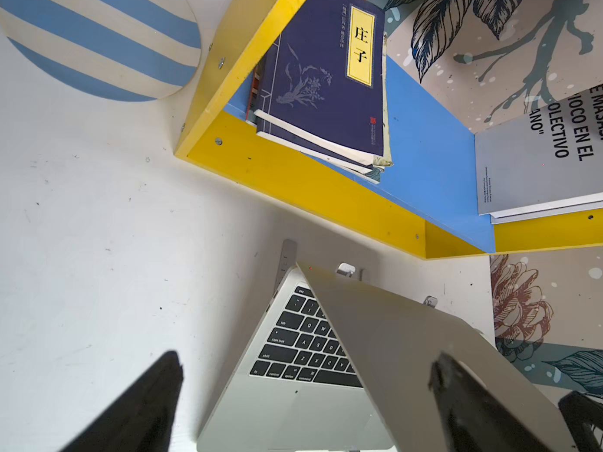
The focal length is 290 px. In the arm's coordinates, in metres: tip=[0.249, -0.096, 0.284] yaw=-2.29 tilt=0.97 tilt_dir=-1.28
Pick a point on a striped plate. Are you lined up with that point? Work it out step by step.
Striped plate: at (93, 13)
Going straight down, the gripper lands at: (149, 320)
Error right in the image: about -0.103 m
Error up in the image: about 0.311 m
Image right, in the arm's axes = (cos(yaw), sin(yaw)) = (cos(-2.29), sin(-2.29)) = (-0.659, -0.752)
Image up, in the arm's axes = (-sin(yaw), cos(yaw)) = (0.752, -0.659)
Move = error right * image right + error up * image up = -0.103 * (-0.659, -0.752) + 0.311 * (0.752, -0.659) = (0.302, -0.127) m
New position = tip + move = (0.249, -0.096) + (0.302, -0.127) = (0.551, -0.223) m
Distance to move = sqrt(0.302^2 + (-0.127)^2) = 0.328 m
Lined up (within 0.02 m)? 0.328 >= 0.02, so no
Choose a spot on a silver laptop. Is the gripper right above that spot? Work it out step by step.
Silver laptop: at (328, 385)
Going straight down, the gripper lands at: (149, 320)
Error right in the image: about 0.187 m
Error up in the image: about -0.073 m
Image right, in the arm's axes = (cos(yaw), sin(yaw)) = (cos(-2.29), sin(-2.29)) = (-0.659, -0.752)
Image up, in the arm's axes = (-sin(yaw), cos(yaw)) = (0.752, -0.659)
Move = error right * image right + error up * image up = 0.187 * (-0.659, -0.752) + (-0.073) * (0.752, -0.659) = (-0.178, -0.093) m
New position = tip + move = (0.249, -0.096) + (-0.178, -0.093) = (0.071, -0.189) m
Distance to move = sqrt((-0.178)^2 + (-0.093)^2) = 0.201 m
Lined up (within 0.02 m)? 0.201 >= 0.02, so no
